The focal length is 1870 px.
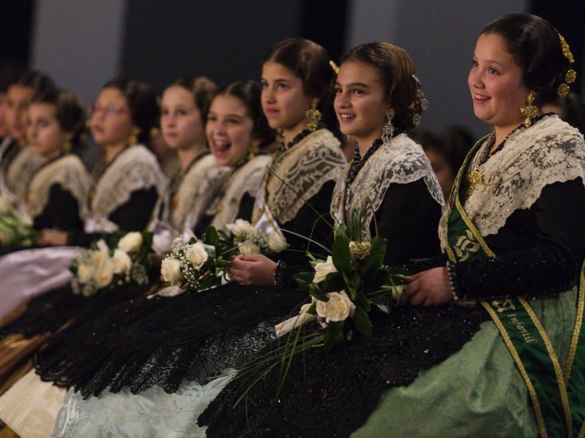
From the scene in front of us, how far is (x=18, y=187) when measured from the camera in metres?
11.9

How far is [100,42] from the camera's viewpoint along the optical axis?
1407cm

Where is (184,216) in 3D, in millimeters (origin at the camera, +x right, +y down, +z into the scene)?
(-519, -11, 8975)

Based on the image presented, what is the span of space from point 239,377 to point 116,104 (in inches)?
198

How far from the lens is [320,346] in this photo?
5.13 metres

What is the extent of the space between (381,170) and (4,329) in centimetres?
308

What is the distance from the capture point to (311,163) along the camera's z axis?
7.09 m

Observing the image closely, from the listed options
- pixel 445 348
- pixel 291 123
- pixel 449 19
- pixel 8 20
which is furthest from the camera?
pixel 8 20

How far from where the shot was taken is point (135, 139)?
33.8 feet

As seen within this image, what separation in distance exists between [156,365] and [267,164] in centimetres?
211

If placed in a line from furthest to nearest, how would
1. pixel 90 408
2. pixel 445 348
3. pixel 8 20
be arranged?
pixel 8 20 > pixel 90 408 > pixel 445 348

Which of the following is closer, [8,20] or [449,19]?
[449,19]

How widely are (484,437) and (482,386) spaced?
16 centimetres

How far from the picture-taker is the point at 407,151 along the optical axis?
601 cm

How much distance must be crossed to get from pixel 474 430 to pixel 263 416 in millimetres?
649

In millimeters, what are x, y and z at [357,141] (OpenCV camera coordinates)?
(227, -268, 6465)

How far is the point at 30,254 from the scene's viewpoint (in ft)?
31.0

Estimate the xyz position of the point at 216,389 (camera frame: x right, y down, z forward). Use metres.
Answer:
(-0.23, 0.51, 5.62)

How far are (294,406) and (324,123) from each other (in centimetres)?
278

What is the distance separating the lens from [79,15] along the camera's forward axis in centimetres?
1460

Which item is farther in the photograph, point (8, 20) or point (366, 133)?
point (8, 20)

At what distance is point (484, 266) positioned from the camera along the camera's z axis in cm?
495

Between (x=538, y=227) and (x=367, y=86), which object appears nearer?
(x=538, y=227)
